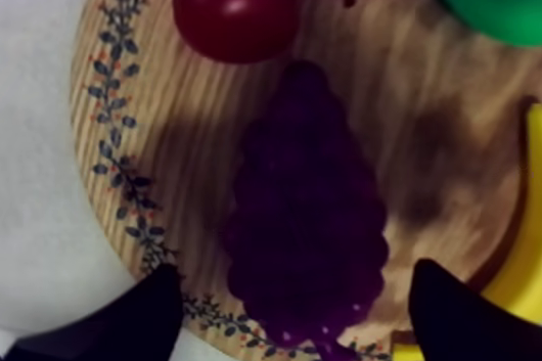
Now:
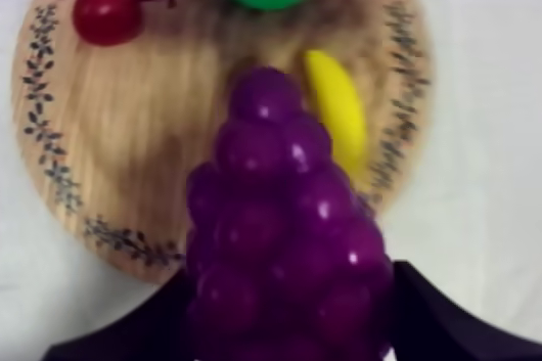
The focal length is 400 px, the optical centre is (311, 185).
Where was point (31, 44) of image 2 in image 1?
[100, 34]
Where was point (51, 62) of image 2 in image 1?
[134, 67]
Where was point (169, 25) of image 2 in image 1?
[336, 28]
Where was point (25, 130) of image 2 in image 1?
[92, 167]
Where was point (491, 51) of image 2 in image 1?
out of view
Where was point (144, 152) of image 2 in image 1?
hidden
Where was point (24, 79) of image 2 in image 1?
[89, 89]
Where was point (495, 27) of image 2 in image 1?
out of view
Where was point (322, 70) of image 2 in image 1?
out of view
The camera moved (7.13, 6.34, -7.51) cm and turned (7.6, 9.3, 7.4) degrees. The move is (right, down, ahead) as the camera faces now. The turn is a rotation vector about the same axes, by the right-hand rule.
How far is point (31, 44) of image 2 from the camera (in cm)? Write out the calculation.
Same point in image 1: (100, 34)
Lens distortion: too large to triangulate
Depth ≈ 20.8 cm
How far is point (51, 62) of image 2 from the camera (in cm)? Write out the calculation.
Same point in image 1: (134, 67)
Lens distortion: too large to triangulate
Depth ≈ 21.6 cm
